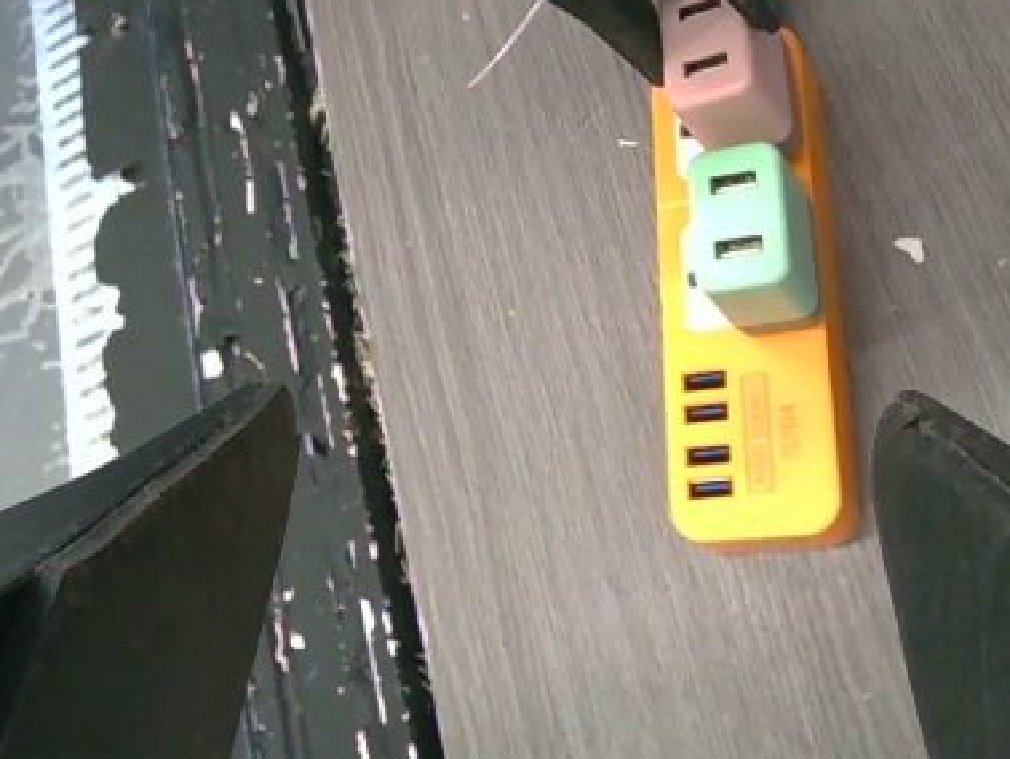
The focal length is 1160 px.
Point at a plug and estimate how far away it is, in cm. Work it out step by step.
Pixel: (725, 60)
Endpoints: (663, 70), (785, 60)
Apparent size = sqrt((785 - 663)^2 + (70 - 60)^2) = 122 px
Actual size ≈ 3.3 cm
Distance from the camera = focal length * actual size / apparent size = 1160 * 3.3 / 122 = 31.4 cm
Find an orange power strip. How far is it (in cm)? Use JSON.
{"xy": [757, 383], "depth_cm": 32.9}
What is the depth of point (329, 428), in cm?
41.7
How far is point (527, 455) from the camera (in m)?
0.39
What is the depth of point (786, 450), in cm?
32.0
